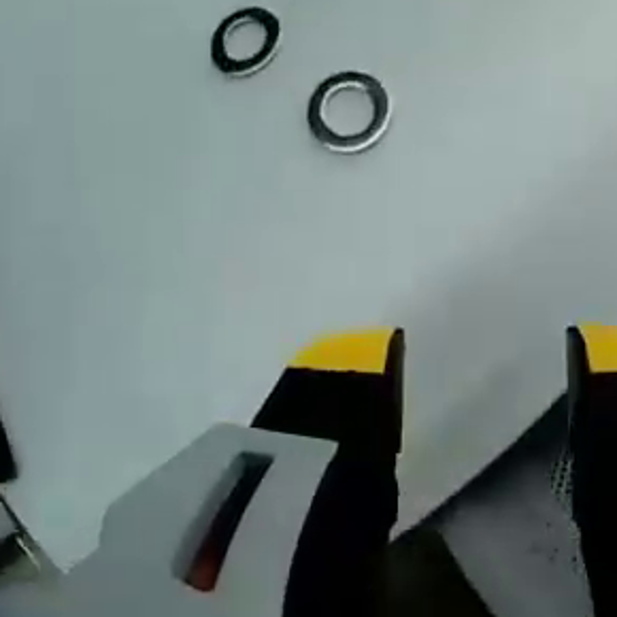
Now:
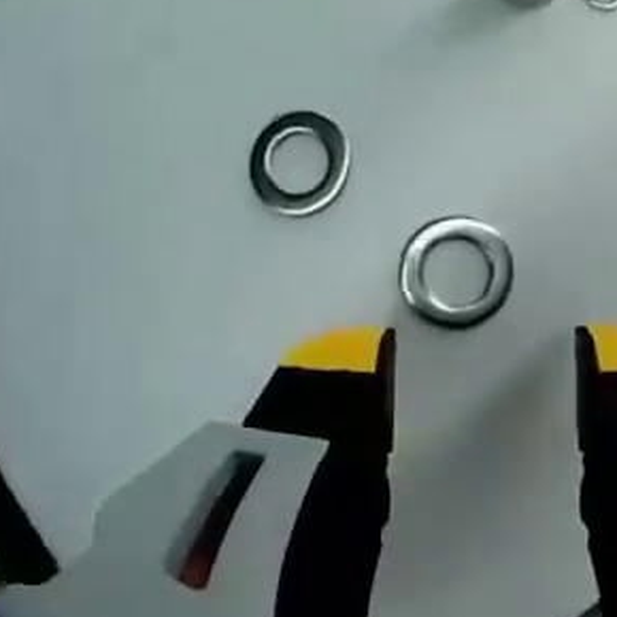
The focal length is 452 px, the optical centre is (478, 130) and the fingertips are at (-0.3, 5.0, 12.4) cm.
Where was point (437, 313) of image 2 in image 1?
[334, 141]
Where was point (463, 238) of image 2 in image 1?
[356, 84]
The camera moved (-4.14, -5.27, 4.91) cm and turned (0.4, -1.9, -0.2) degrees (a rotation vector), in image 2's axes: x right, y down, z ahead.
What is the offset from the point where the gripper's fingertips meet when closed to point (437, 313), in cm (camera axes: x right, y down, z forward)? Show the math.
In image 1: (334, 141)
Lens distortion: small
Corrected for the turn = (334, 141) rotated by (-0.4, 1.9, 0.2) degrees = (350, 144)
Disparity in y = 144 - 313 = -169 px
Pixels from centre = 144 - 130 = 14 px
Depth = (focal length × move down - pixels from centre × move ahead) / disparity = (452 × (-5.27) - 14 × 4.91) / (-169) = (-2382.04 - 68.74) / (-169) = -2450.78 / (-169) = 14.5 cm
Right of the camera ≈ -1.4 cm
Down from the camera ≈ 6.3 cm
From the fingertips = (right, down, depth) - fingertips = (-1.4, 6.3, 14.5) - (-0.3, 5.0, 12.4) = (-1.1, 1.3, 2.1) cm
Between the fingers? no
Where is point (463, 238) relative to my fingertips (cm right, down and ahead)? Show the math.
In image 1: (356, 84)
Lens distortion: small
Corrected for the turn = (356, 84) rotated by (-0.4, 1.9, 0.2) degrees = (372, 87)
Disparity in y = 87 - 238 = -151 px
Pixels from centre = 87 - 130 = -43 px
Depth = (focal length × move down - pixels from centre × move ahead) / disparity = (452 × (-5.27) - (-43) × 4.91) / (-151) = (-2382.04 - (-211.13)) / (-151) = -2170.91 / (-151) = 14.4 cm
Right of the camera = (x - centre x) × depth / focal length = (463 - 478) × 14.4 / 452 = -0.5 cm
Down from the camera = (y - centre y) × depth / focal length = (238 - 130) × 14.4 / 452 = 3.4 cm
From the fingertips = (right, down, depth) - fingertips = (-0.5, 3.4, 14.4) - (-0.3, 5.0, 12.4) = (-0.2, -1.6, 2.0) cm
Between the fingers? no
